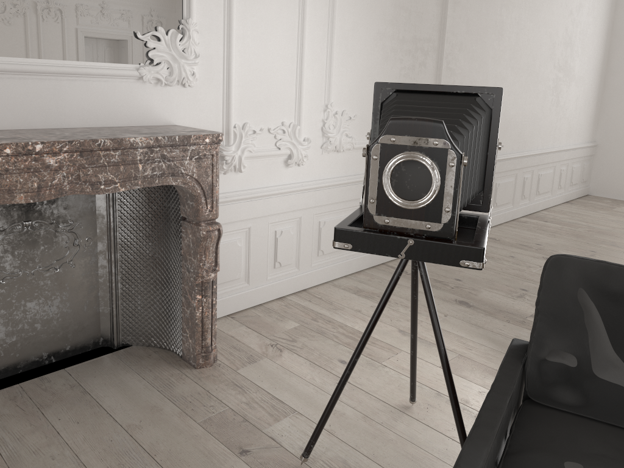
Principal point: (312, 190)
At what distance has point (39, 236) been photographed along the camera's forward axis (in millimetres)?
2688

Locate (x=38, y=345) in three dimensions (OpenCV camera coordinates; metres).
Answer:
(-1.41, 0.80, 2.78)

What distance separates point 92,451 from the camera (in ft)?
7.19

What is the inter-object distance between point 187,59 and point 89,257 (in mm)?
1192

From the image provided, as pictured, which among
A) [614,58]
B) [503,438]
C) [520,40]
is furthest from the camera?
[614,58]

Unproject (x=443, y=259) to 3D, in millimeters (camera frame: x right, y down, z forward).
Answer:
(434, 228, 1782)

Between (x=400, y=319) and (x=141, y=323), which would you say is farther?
(x=400, y=319)

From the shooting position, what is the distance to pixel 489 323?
140 inches

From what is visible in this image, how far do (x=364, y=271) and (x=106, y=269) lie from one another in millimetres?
2170

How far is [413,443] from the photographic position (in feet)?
7.63

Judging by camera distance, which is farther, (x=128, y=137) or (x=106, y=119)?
(x=106, y=119)

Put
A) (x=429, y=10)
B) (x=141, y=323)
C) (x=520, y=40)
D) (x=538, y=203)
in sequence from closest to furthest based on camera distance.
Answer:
(x=141, y=323), (x=429, y=10), (x=520, y=40), (x=538, y=203)

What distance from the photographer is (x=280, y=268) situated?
3.78 m

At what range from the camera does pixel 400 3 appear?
4233mm

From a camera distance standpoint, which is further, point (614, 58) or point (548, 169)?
point (614, 58)

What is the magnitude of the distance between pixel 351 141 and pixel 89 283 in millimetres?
2073

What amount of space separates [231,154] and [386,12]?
70.8 inches

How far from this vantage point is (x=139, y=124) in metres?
2.85

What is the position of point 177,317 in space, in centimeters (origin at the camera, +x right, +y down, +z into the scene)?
(-73, 69, 293)

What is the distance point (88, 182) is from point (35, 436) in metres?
1.09

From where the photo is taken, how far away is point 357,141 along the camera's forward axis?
13.4 ft

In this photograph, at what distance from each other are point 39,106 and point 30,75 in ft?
0.47

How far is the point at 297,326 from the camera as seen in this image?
3.39 metres
